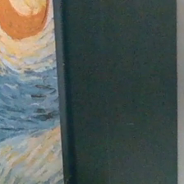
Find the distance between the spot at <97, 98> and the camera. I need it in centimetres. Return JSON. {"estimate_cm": 7.7}
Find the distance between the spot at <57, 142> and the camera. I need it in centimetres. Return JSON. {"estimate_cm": 7.1}
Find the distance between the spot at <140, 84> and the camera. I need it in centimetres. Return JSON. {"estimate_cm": 9.9}
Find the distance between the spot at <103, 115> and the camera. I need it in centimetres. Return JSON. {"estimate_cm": 8.0}
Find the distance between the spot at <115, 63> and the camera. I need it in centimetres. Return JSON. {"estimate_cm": 8.5}
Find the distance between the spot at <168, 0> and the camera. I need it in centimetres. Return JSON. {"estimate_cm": 12.1}
